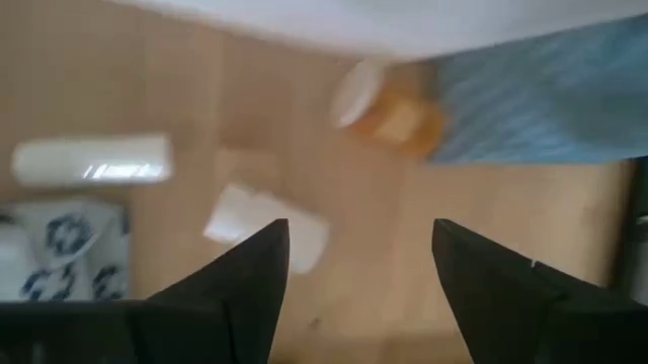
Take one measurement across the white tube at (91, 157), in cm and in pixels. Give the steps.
Physical size ≈ 2.7 cm
Opposite edges: (91, 138), (93, 184)
Size in the image = sqrt((93 - 91)^2 + (184 - 138)^2) = 46 px
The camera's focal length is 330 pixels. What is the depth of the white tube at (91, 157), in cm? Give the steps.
Distance from the camera = focal length * physical size / size in the image = 330 * 2.7 / 46 = 19.4 cm
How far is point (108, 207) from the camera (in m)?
0.20
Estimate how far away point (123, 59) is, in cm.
19.1
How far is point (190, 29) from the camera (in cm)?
19.7
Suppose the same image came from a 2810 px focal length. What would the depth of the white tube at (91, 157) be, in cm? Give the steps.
Distance from the camera = focal length * physical size / size in the image = 2810 * 2.7 / 46 = 164.9 cm
